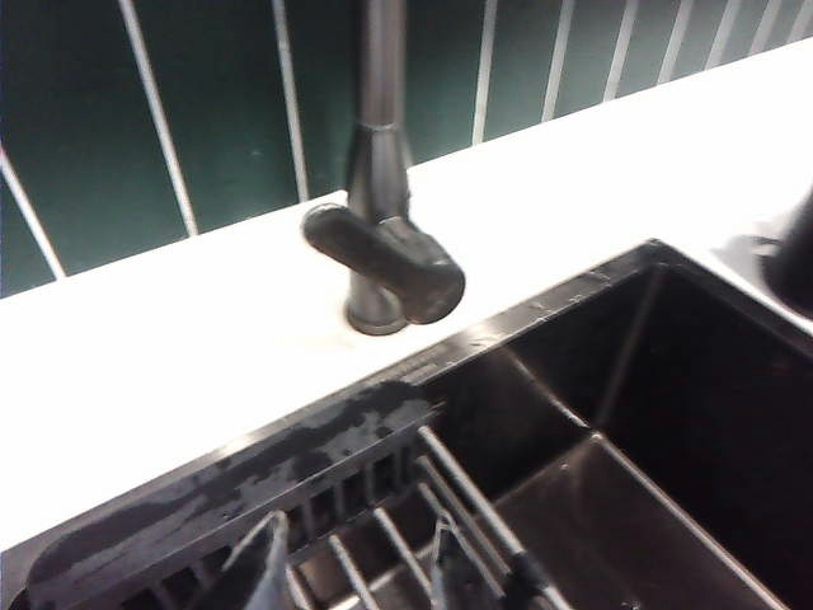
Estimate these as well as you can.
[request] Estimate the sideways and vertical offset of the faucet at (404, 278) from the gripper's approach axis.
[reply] Right: 0.1 cm, then down: 4.9 cm.
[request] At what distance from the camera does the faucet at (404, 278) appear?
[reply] Around 28.9 cm.
